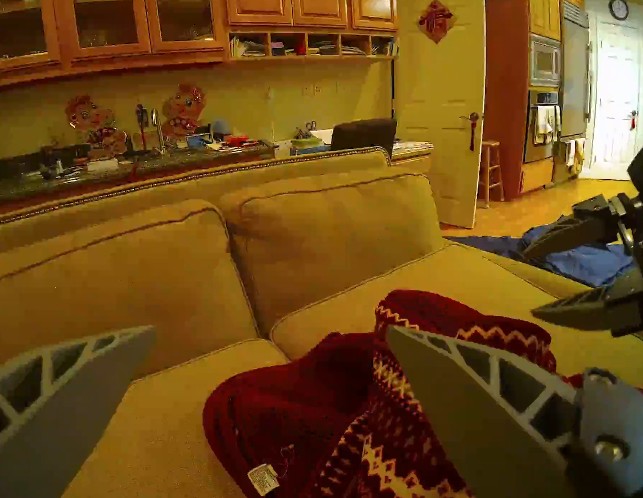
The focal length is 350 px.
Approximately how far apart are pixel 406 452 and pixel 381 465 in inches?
1.23

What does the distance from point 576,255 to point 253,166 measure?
232.4 cm

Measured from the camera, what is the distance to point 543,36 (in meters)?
3.056

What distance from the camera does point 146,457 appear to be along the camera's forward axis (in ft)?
1.303

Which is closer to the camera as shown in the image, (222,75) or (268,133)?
(222,75)

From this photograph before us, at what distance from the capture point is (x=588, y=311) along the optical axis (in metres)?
0.250

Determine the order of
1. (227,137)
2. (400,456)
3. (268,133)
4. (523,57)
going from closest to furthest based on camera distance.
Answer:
(400,456) → (227,137) → (268,133) → (523,57)

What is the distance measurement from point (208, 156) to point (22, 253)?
1150mm

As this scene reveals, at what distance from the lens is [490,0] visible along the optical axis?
2.996m

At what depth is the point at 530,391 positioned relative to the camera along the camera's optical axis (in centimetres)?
7.3

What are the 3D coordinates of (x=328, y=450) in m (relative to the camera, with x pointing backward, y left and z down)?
(-0.400, -0.012, 0.236)

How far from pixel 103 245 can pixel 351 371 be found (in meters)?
0.489

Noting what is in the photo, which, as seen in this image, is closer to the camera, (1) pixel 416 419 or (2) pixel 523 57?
(1) pixel 416 419

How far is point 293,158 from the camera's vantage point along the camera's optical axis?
1.044m

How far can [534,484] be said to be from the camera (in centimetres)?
5.8

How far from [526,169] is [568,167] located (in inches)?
42.14

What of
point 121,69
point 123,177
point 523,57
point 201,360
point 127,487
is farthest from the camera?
point 523,57

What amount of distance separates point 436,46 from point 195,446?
9.853 feet

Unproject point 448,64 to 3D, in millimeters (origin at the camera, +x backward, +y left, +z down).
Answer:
(-2578, -990, -1394)

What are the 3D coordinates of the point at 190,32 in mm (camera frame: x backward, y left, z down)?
(-1674, 682, -1173)

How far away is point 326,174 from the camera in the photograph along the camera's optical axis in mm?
1042

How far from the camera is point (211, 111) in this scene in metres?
2.101

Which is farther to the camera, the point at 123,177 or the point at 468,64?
the point at 468,64
